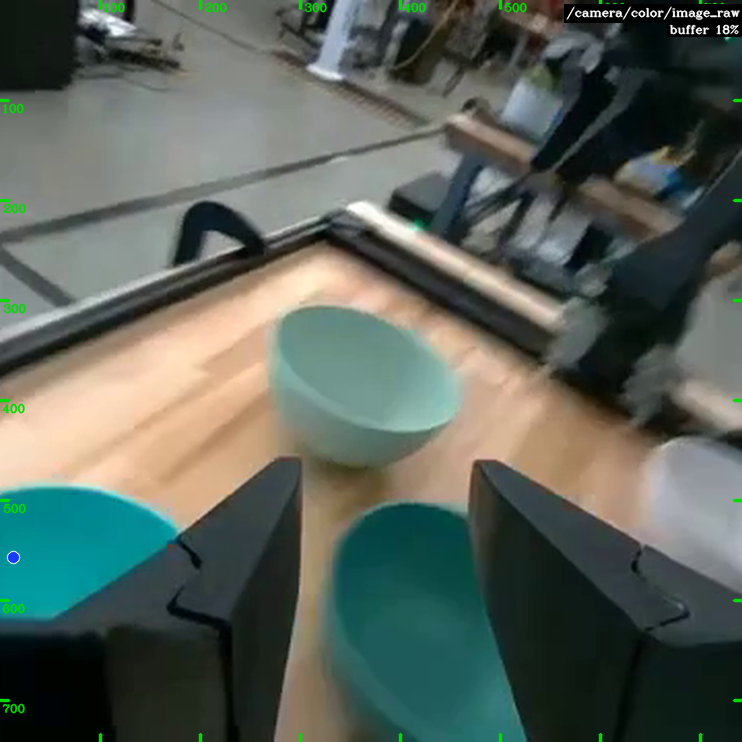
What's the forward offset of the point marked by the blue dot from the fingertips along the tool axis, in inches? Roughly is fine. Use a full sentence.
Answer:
The axial distance from the jaws to the point marked by the blue dot is 7 in.
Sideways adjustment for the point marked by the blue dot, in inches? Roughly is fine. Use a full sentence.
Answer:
The left/right gap between the gripper fingers and the point marked by the blue dot measures 6 in to the left.
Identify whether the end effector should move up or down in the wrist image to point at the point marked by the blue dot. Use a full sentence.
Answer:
To face the point marked by the blue dot head-on, the arm should shift in its camera frame down.
